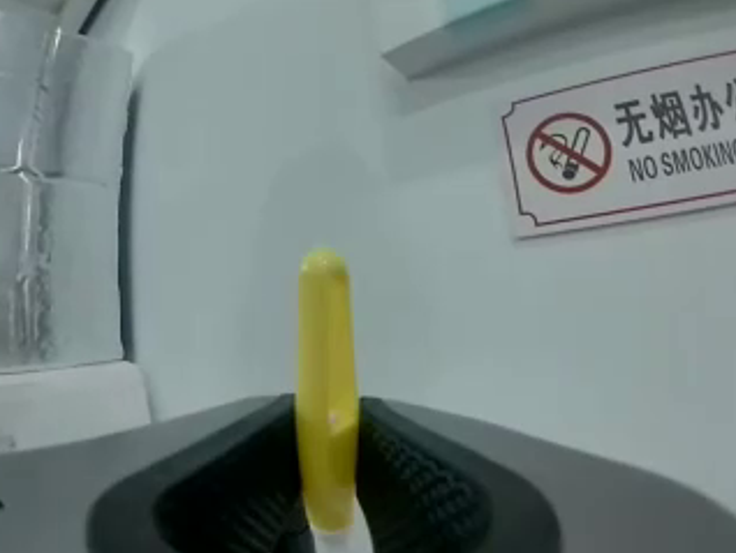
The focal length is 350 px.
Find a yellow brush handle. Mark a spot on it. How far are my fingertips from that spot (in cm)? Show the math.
Where the fingertips would meet: pixel (315, 395), depth ≈ 10.7 cm
Yellow brush handle: pixel (327, 413), depth ≈ 9.2 cm
Ahead = object depth - fingertip depth = 9.2 - 10.7 = -1.5 cm
Right of the fingertips ≈ 0.4 cm
Down from the fingertips ≈ -0.1 cm
Straight-line distance = sqrt(ahead^2 + right^2 + down^2) = sqrt((-1.5)^2 + 0.4^2 + (-0.1)^2) = 1.6 cm
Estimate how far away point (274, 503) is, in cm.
8.3
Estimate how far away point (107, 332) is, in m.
0.57
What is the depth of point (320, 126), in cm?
38.8
